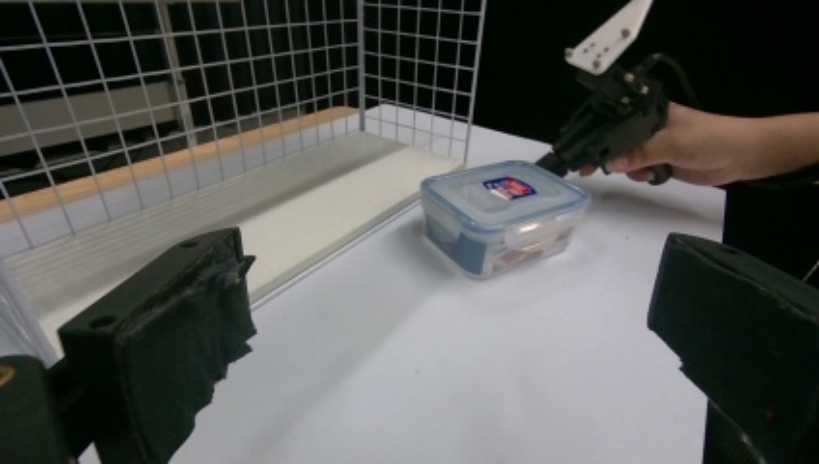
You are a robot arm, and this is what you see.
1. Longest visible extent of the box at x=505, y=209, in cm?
13 cm
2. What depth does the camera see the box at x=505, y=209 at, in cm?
31 cm
